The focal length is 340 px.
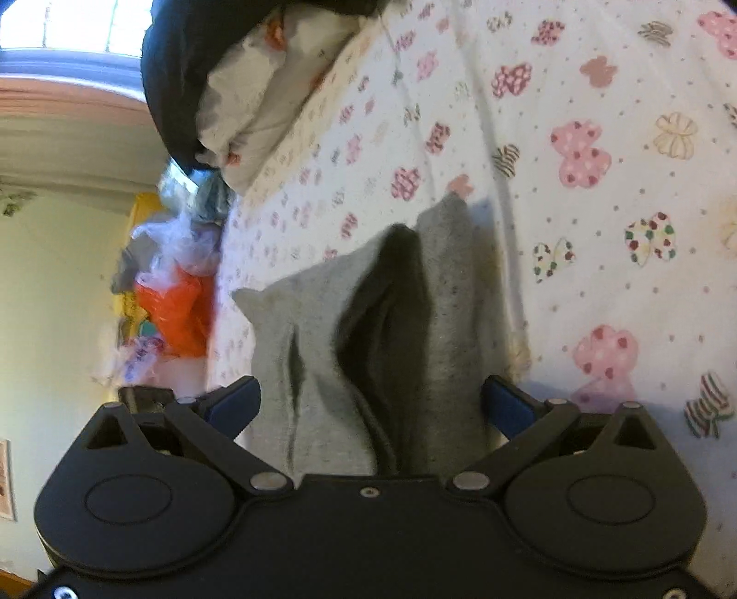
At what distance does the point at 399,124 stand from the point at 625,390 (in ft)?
0.788

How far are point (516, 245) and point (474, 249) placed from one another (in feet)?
0.078

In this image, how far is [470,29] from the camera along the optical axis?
0.604 feet

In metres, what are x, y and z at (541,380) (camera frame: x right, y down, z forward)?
(0.067, 0.030, 0.123)

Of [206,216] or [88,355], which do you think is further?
[88,355]

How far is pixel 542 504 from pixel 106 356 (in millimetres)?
1701

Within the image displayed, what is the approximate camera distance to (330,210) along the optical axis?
1.080ft

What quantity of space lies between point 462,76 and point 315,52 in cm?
33.9

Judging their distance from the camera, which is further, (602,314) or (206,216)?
(206,216)

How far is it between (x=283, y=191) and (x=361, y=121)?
0.236m

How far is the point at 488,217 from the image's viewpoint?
0.160 metres

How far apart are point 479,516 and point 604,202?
0.121 meters

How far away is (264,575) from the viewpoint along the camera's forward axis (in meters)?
0.035

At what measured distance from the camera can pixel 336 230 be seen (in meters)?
0.307

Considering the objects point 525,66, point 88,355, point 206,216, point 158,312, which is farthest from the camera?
point 88,355

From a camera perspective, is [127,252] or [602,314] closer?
[602,314]

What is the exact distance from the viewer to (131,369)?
0.800 m

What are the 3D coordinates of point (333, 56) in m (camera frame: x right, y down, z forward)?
(-0.060, -0.377, 0.420)

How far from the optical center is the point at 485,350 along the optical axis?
0.480 feet

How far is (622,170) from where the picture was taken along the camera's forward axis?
10.0 centimetres

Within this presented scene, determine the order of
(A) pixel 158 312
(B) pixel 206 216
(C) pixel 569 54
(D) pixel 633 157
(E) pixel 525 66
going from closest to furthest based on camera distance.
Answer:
(D) pixel 633 157
(C) pixel 569 54
(E) pixel 525 66
(A) pixel 158 312
(B) pixel 206 216

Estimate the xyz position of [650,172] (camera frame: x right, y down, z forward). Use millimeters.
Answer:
(104, -50, 90)

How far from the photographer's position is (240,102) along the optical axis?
475 mm
